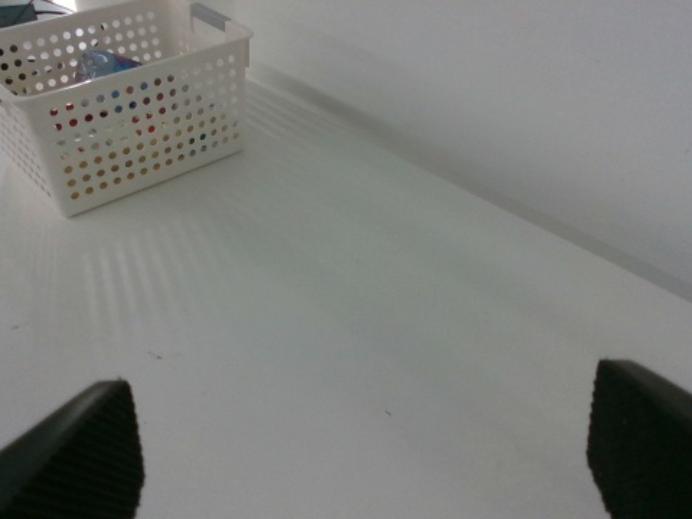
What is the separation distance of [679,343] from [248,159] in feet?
1.564

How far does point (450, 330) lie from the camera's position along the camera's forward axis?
55.9cm

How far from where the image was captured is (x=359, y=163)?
756 millimetres

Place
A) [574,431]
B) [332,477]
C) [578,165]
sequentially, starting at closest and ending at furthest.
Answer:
1. [332,477]
2. [574,431]
3. [578,165]

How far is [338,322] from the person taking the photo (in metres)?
0.555

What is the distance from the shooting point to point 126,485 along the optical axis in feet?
0.380

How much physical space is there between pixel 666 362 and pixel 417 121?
1.349 ft

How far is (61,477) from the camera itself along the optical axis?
0.316 feet

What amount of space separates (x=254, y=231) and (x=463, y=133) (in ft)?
0.954

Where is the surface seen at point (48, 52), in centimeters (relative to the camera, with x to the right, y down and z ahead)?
(-34.1, -23.7, 74.4)

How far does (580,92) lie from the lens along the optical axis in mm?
660

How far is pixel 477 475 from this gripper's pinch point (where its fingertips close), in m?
0.365

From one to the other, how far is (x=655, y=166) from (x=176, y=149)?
49.6cm

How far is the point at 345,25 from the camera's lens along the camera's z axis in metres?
0.832

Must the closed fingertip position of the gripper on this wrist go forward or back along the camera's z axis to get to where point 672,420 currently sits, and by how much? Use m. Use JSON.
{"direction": "back", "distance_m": 0.022}

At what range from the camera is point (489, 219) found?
0.688m

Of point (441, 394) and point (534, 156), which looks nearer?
point (441, 394)

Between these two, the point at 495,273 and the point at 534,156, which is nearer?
the point at 495,273

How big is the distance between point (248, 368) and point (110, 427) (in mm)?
407

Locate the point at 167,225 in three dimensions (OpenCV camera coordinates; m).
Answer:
(-0.179, -0.034, 0.650)

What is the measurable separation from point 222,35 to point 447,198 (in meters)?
0.319

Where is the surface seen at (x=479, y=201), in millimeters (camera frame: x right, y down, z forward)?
(145, -64, 713)

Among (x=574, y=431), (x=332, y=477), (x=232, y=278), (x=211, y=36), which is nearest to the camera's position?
(x=332, y=477)

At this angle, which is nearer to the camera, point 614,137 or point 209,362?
point 209,362

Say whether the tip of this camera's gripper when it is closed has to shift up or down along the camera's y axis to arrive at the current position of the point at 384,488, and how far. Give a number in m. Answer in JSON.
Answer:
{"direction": "down", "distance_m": 0.122}

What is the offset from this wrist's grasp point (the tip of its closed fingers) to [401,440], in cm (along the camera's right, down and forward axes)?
(3.5, 9.8, 35.2)

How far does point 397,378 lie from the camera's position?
20.25 inches
